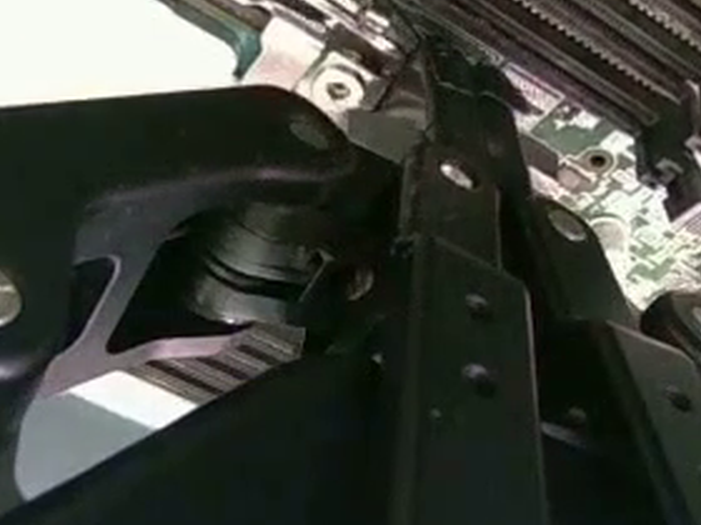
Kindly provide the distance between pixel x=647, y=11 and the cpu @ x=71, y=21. They're about 86 mm apart.
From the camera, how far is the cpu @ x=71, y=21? 149 mm.
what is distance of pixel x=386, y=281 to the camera Depth: 98 mm.
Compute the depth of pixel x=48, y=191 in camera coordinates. It's roughly 84 mm from the lens.
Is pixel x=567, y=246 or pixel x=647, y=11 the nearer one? Pixel x=567, y=246 is closer.
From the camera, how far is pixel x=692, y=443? The depth is 85 mm.
